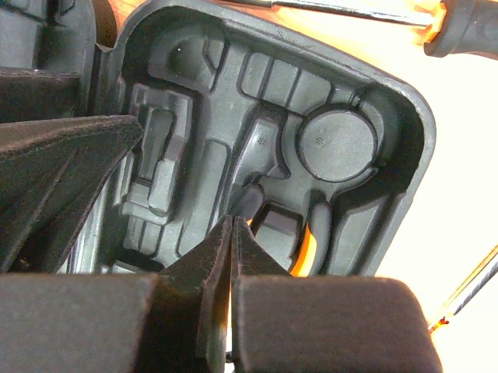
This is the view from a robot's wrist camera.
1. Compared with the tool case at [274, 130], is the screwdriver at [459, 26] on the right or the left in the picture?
right
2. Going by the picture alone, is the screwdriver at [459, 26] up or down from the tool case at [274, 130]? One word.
up
